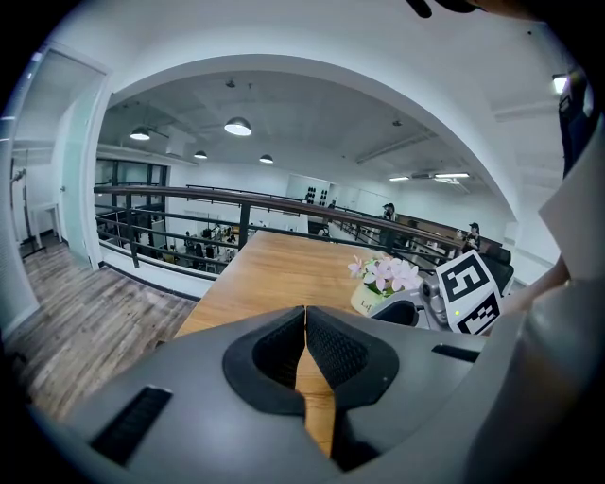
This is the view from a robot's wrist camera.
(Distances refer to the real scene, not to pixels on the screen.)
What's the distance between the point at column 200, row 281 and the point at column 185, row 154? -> about 655.0 centimetres
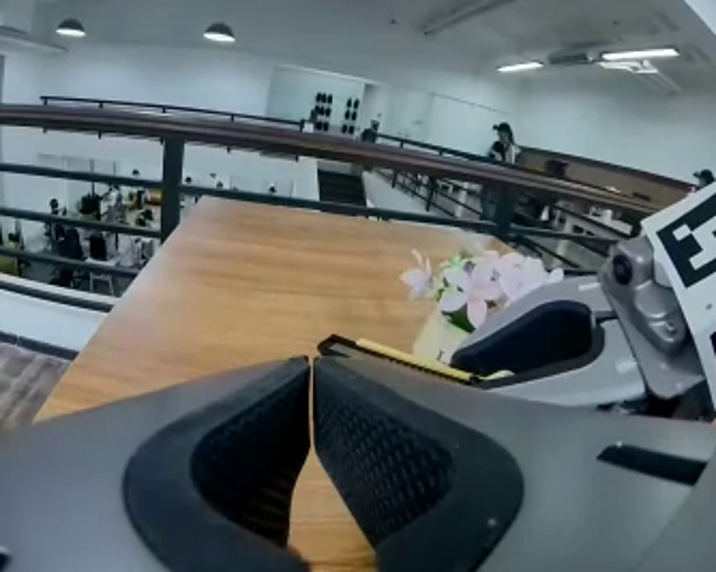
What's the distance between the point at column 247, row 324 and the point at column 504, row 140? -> about 632.3 centimetres
